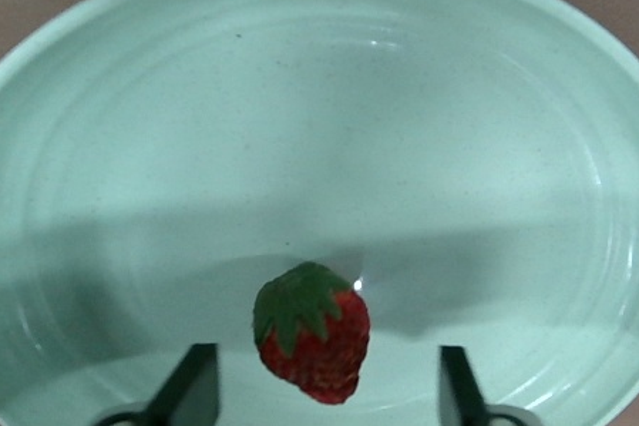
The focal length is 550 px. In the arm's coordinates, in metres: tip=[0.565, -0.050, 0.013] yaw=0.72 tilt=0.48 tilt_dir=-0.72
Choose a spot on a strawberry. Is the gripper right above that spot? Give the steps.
Strawberry: at (312, 325)
Going straight down, the gripper lands at: (328, 370)
Error right in the picture ≈ -0.002 m
Error up in the picture ≈ 0.025 m
Picture right, in the arm's axes = (cos(yaw), sin(yaw)) = (cos(0.72), sin(0.72)) = (0.752, 0.659)
Picture up, in the arm's axes = (-sin(yaw), cos(yaw)) = (-0.659, 0.752)
Move = error right × picture right + error up × picture up = -0.002 × (0.752, 0.659) + 0.025 × (-0.659, 0.752) = (-0.018, 0.017) m
New position = tip + move = (0.565, -0.050) + (-0.018, 0.017) = (0.547, -0.033) m
Length of the move = √((-0.018)² + 0.017²) = 0.025 m
Lined up (within 0.02 m)? 0.025 ≥ 0.02, so no
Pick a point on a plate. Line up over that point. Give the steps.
Plate: at (397, 116)
Going straight down, the gripper lands at: (328, 370)
Error right in the picture ≈ 0.023 m
Error up in the picture ≈ 0.074 m
Picture right, in the arm's axes = (cos(yaw), sin(yaw)) = (cos(0.72), sin(0.72)) = (0.752, 0.659)
Picture up, in the arm's axes = (-sin(yaw), cos(yaw)) = (-0.659, 0.752)
Move = error right × picture right + error up × picture up = 0.023 × (0.752, 0.659) + 0.074 × (-0.659, 0.752) = (-0.031, 0.071) m
New position = tip + move = (0.565, -0.050) + (-0.031, 0.071) = (0.534, 0.021) m
Length of the move = √((-0.031)² + 0.071²) = 0.077 m
Already lined up (within 0.02 m)? 0.077 ≥ 0.02, so no
